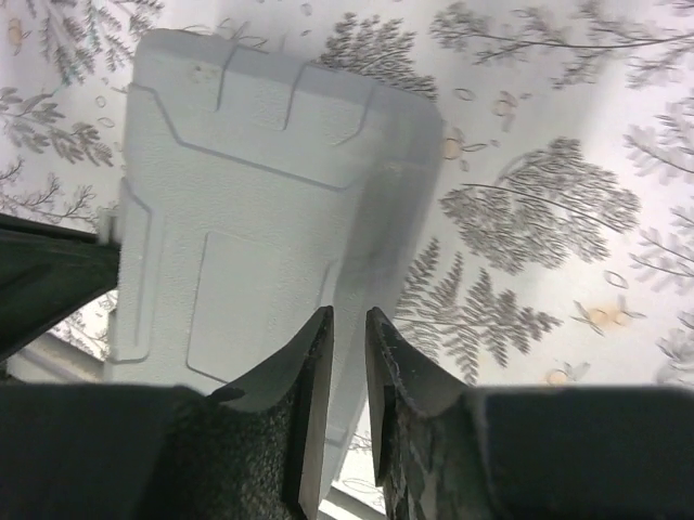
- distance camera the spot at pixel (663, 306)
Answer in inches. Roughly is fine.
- Looks like 7 inches.
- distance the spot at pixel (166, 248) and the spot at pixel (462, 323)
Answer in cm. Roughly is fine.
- Roughly 13 centimeters.
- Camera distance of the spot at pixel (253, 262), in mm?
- The spot at pixel (253, 262) sits about 162 millimeters away.
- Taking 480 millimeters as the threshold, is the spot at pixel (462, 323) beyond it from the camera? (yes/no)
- No.
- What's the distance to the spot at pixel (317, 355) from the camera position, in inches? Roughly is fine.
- I'd say 4 inches.
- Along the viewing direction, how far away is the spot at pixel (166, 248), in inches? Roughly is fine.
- 7 inches.
